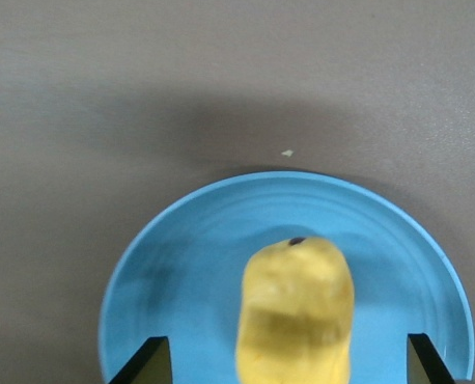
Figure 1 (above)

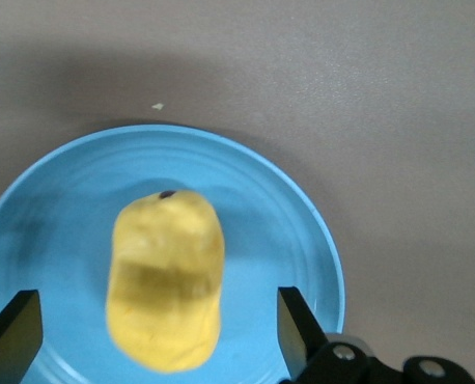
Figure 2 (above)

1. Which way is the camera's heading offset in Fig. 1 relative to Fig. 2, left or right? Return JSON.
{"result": "left"}
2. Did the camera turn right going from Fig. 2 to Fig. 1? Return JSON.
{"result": "no"}
